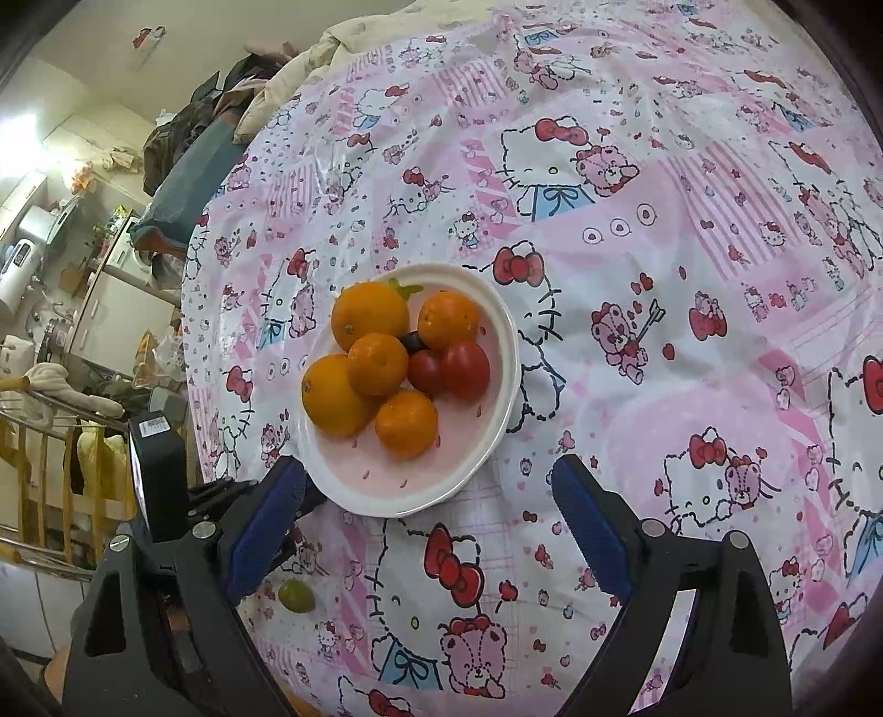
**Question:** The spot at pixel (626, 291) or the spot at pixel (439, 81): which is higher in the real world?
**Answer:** The spot at pixel (439, 81).

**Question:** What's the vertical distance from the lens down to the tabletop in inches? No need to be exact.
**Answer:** 8 inches.

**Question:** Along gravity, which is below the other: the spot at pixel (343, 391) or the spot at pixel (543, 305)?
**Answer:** The spot at pixel (543, 305).

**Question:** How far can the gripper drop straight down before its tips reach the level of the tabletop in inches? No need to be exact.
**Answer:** 3 inches.

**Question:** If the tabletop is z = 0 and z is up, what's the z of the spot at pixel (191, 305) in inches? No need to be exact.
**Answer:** 2 inches.

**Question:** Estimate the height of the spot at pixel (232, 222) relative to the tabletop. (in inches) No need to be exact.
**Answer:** 2 inches.

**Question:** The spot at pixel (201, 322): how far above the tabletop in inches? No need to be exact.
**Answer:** 1 inch.

